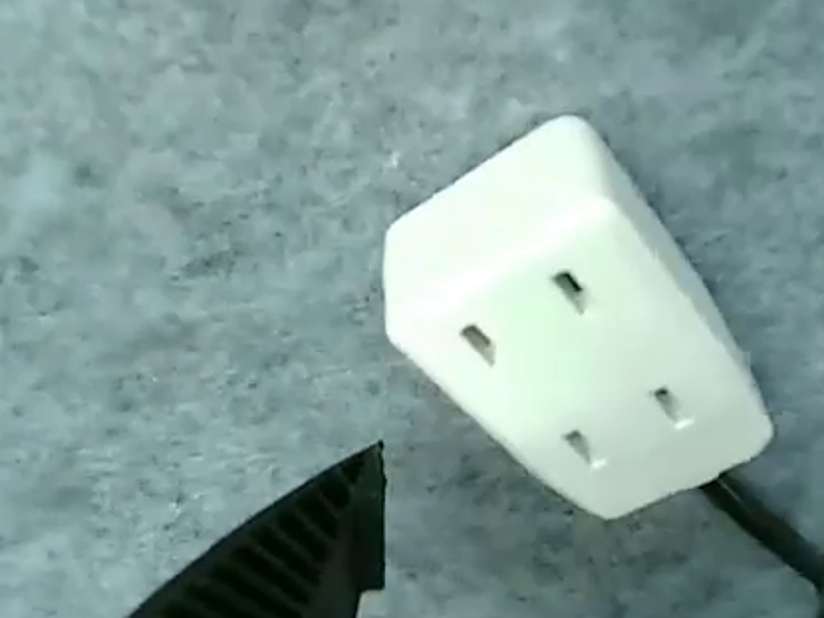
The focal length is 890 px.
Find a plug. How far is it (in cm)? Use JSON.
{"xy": [541, 293], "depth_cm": 9.5}
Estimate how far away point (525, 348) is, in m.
0.100
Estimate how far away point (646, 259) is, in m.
0.092
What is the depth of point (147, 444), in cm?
13.7
